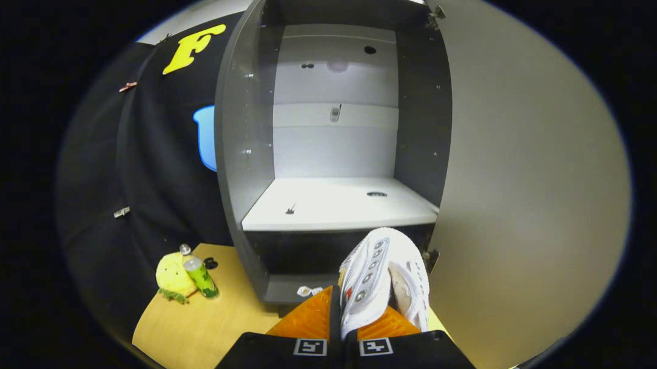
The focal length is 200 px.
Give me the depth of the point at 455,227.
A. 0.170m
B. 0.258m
B

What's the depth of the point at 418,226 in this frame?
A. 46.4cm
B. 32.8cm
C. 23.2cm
B

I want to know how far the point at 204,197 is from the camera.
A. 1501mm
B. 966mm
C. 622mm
C

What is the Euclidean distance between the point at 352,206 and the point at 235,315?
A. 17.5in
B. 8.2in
A

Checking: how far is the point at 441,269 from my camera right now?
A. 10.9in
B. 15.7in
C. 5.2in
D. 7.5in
A

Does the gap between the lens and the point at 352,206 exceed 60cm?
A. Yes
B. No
B

